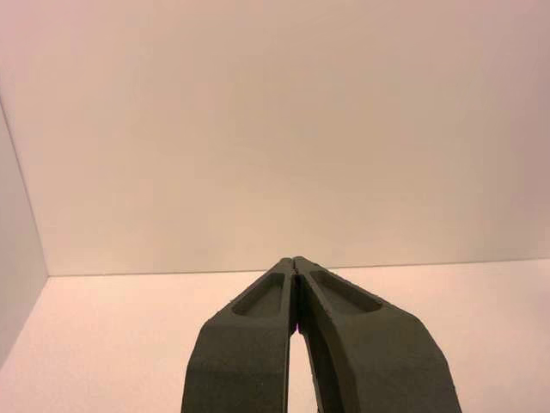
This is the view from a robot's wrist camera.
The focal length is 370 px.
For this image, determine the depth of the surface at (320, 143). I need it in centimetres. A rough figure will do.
58 cm

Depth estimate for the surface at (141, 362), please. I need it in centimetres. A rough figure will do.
51 cm

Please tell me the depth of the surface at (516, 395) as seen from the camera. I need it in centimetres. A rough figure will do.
52 cm

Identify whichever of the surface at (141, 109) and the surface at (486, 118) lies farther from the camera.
the surface at (486, 118)

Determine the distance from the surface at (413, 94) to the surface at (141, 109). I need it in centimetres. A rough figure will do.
40 cm

